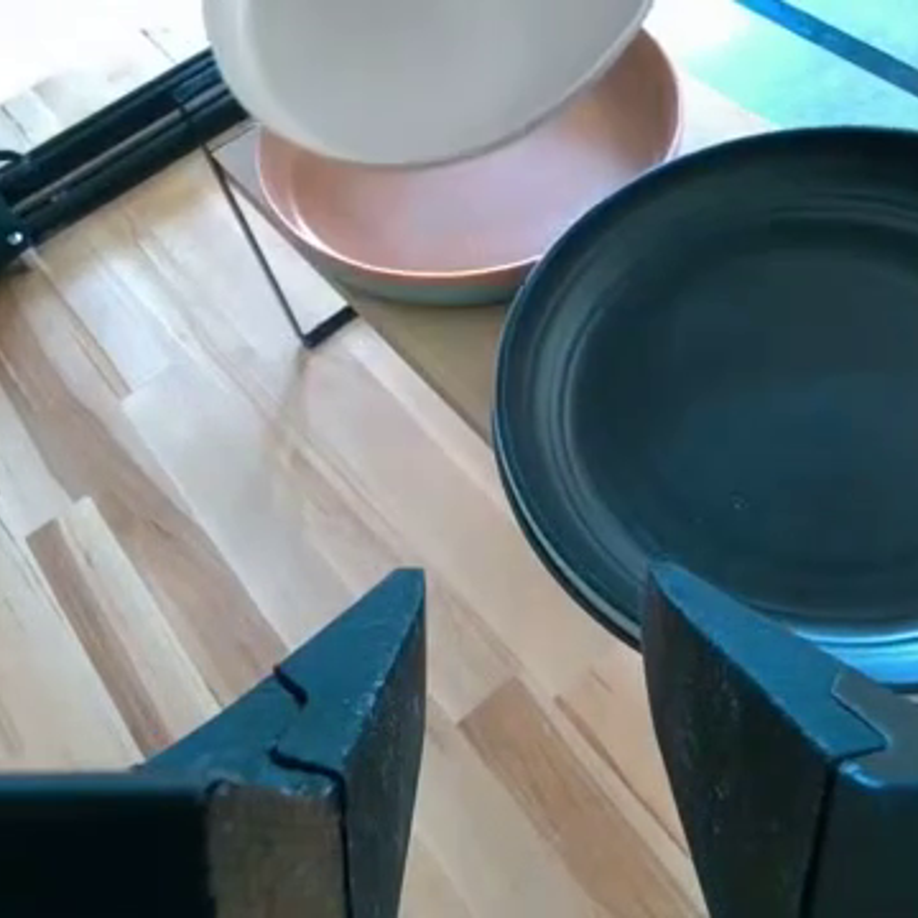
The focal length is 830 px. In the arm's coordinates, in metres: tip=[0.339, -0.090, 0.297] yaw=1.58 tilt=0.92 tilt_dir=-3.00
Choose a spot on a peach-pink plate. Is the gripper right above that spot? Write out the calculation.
Peach-pink plate: pixel (470, 218)
Where the gripper would land: (596, 855)
Gap right in the picture ≈ -0.032 m
Gap up in the picture ≈ 0.240 m
Picture right, in the arm's axes = (cos(yaw), sin(yaw)) = (cos(1.58), sin(1.58)) = (-0.009, 1.000)
Picture up, in the arm's axes = (-sin(yaw), cos(yaw)) = (-1.000, -0.009)
Move = gap right * picture right + gap up * picture up = -0.032 * (-0.009, 1.000) + 0.240 * (-1.000, -0.009) = (-0.240, -0.034) m
New position = tip + move = (0.339, -0.090) + (-0.240, -0.034) = (0.099, -0.124) m
Length of the move = sqrt((-0.240)^2 + (-0.034)^2) = 0.242 m
Lined up (within 0.02 m)? 0.242 >= 0.02, so no
